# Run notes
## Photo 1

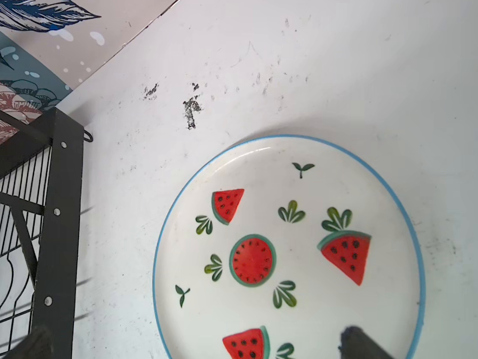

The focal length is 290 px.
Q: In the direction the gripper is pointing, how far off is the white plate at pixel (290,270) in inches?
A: Approx. 4.3in.
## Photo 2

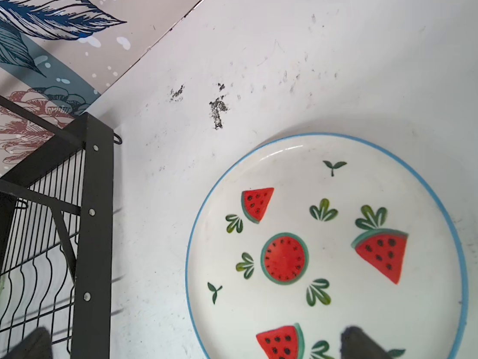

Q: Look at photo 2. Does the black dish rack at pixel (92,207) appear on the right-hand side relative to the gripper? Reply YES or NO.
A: NO.
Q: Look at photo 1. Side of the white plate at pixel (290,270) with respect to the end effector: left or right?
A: Right.
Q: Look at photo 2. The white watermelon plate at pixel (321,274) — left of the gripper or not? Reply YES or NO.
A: NO.
